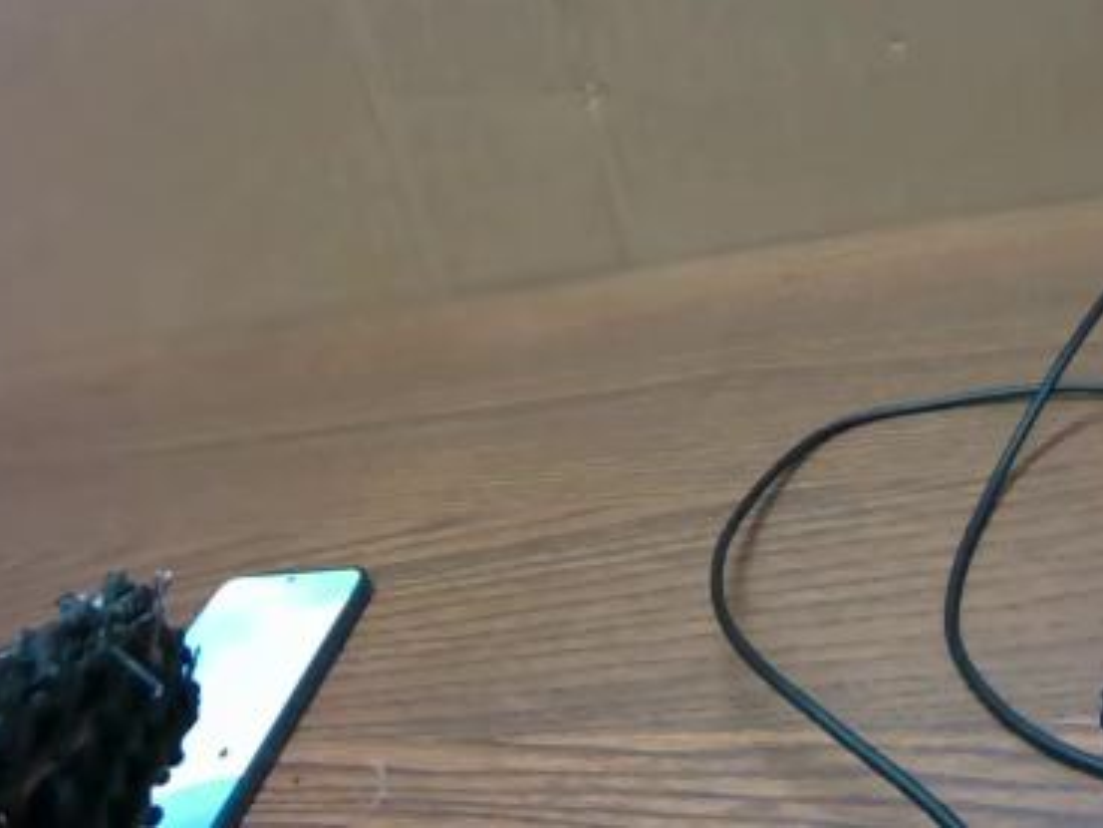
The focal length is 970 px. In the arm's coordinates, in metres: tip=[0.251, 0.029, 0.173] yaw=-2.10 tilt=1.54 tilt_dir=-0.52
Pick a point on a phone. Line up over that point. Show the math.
Phone: at (267, 635)
Where the gripper would land: below the picture
Error right in the picture: about -0.212 m
Error up in the picture: about 0.216 m
Picture right, in the arm's axes = (cos(yaw), sin(yaw)) = (cos(-2.10), sin(-2.10)) = (-0.505, -0.863)
Picture up, in the arm's axes = (-sin(yaw), cos(yaw)) = (0.863, -0.505)
Move = error right * picture right + error up * picture up = -0.212 * (-0.505, -0.863) + 0.216 * (0.863, -0.505) = (0.293, 0.074) m
New position = tip + move = (0.251, 0.029) + (0.293, 0.074) = (0.544, 0.103) m
Distance to move = sqrt(0.293^2 + 0.074^2) = 0.302 m
Lined up already (within 0.02 m)? 0.302 >= 0.02, so no
